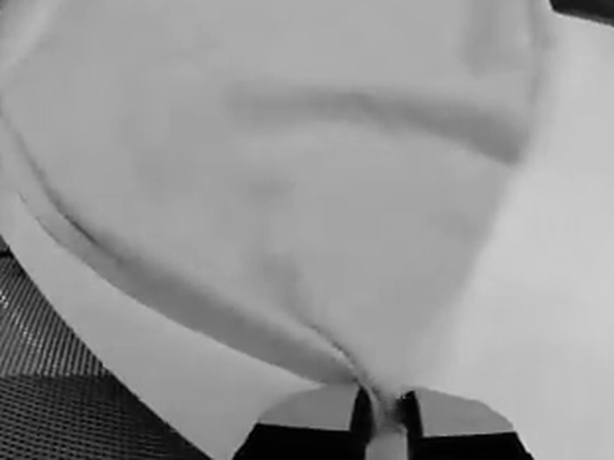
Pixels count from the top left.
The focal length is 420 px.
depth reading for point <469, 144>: 136mm
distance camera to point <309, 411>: 97mm
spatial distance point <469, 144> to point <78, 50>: 259mm
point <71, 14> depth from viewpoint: 260mm
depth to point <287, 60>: 171mm
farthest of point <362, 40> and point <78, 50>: point <78, 50>
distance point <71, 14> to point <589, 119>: 349mm
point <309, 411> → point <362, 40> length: 144mm
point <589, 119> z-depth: 125mm
